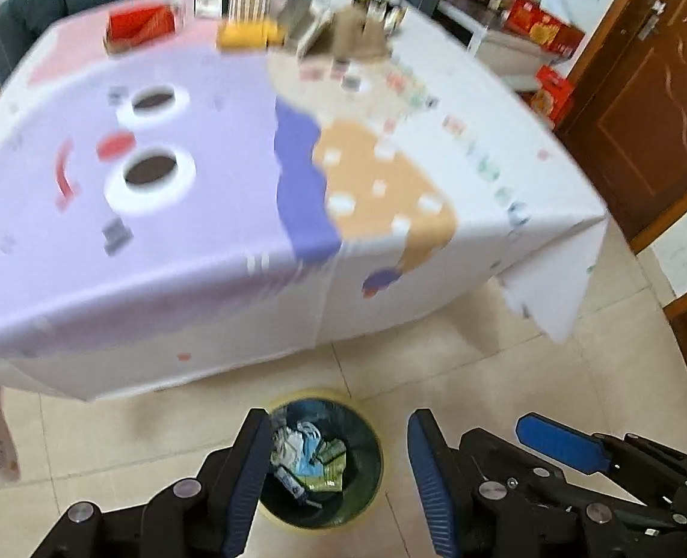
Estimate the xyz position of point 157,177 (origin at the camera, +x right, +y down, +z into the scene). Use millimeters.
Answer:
(-128, -74, 228)

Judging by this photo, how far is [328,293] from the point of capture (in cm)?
26.9

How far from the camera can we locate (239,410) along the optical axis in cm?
76.5

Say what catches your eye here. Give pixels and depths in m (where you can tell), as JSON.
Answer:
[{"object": "round bin", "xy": [372, 485], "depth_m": 0.557}, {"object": "table", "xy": [192, 334], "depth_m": 0.250}, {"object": "wooden door", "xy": [684, 76]}]

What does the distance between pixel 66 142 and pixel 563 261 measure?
50.6 cm

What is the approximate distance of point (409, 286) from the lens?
30.6 centimetres

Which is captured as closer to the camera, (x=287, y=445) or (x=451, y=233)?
(x=451, y=233)

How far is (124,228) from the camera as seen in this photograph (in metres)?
0.204

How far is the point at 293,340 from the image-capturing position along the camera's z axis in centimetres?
33.2

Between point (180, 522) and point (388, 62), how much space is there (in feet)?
1.442

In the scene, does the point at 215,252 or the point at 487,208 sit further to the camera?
the point at 487,208

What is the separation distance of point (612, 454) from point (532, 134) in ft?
1.113

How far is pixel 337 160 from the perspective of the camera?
26.1 centimetres

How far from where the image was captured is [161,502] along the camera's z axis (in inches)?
2.50

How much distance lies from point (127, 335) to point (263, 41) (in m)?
0.324

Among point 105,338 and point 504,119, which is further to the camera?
point 504,119

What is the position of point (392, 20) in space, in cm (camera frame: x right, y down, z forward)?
(6.4, -33.6, 39.0)

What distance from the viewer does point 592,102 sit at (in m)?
1.561
